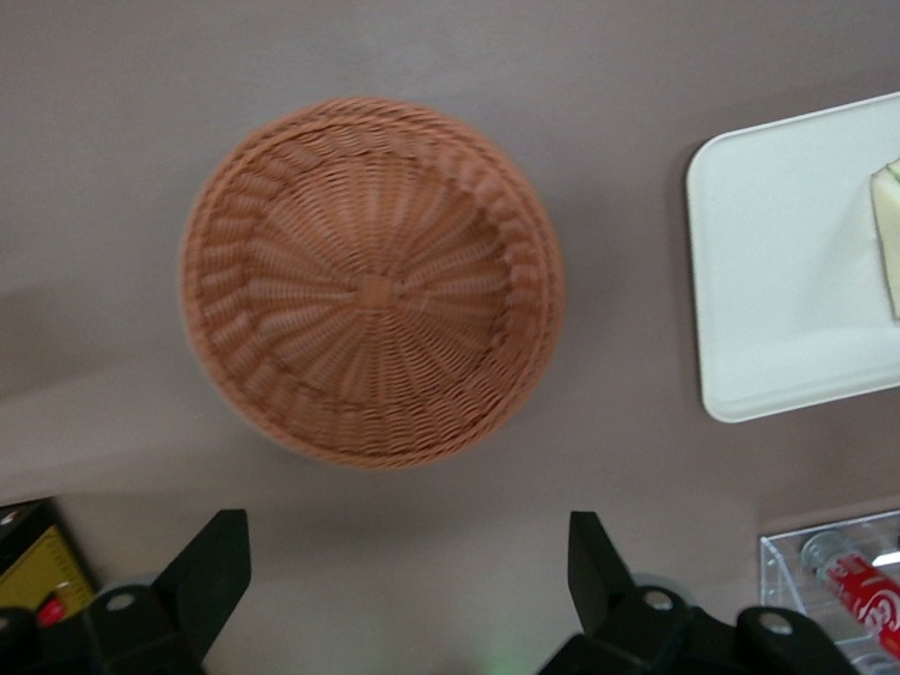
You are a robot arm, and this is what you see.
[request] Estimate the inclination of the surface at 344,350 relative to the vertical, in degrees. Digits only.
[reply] 88
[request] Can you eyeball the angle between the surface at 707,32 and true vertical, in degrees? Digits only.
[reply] 90
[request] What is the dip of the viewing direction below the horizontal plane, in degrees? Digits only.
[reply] 71
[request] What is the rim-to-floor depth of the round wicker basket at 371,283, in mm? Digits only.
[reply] 48
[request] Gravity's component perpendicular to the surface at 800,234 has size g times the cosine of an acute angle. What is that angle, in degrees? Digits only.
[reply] 0
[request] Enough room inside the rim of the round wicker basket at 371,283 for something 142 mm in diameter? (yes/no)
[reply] yes
